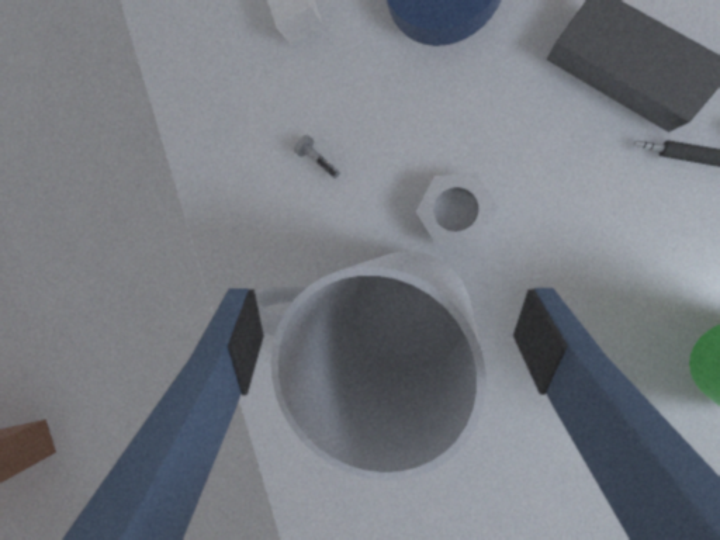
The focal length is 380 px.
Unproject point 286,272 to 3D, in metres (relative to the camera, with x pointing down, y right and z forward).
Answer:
(0.001, -0.051, 0.262)

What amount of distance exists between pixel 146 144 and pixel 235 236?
1.369 metres

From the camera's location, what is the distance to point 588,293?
21.8cm

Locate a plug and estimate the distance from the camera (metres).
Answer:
[684, 152], 0.193 metres

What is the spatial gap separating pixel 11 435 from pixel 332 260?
195.1 centimetres

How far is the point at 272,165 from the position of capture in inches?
10.10

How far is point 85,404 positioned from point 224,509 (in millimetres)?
723

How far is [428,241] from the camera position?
0.776 ft

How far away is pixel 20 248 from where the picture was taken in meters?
1.566

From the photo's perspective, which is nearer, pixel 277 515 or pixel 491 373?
pixel 491 373

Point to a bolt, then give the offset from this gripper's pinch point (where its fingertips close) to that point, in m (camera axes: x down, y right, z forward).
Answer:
[314,155], offset (-0.086, -0.038, 0.117)

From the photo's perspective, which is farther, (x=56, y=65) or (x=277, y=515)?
(x=56, y=65)

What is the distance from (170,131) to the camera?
273 mm

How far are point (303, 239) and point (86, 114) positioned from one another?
163.0 centimetres

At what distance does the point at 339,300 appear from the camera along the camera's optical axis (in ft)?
0.694

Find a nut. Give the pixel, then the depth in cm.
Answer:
(456,183), 21.0 cm

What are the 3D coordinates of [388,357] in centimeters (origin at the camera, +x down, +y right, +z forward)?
(5.7, 1.9, 24.6)

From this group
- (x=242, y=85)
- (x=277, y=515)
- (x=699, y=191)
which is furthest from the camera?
(x=277, y=515)

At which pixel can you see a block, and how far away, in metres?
(637, 62), 0.185 metres

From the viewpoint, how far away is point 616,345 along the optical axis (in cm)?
21.7

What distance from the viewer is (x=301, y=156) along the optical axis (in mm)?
246
